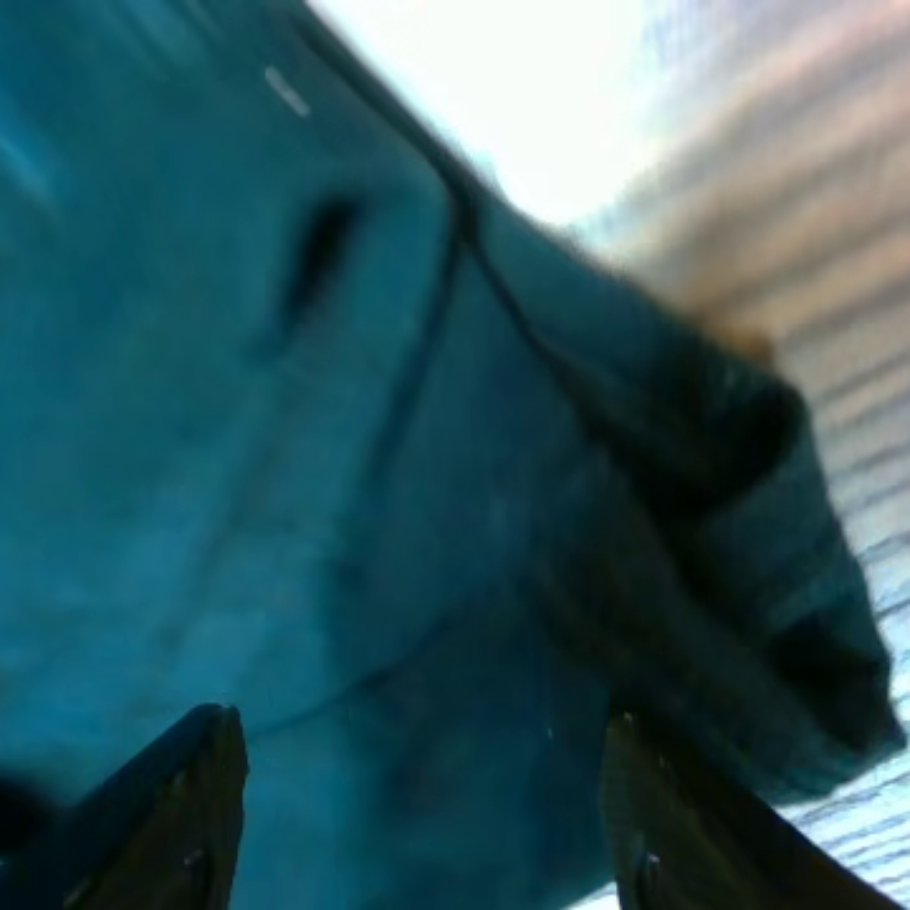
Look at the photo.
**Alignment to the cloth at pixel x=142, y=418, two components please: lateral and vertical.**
Slide 1.8 inches left and 0.8 inches up.

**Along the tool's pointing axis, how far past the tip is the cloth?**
2.0 inches.

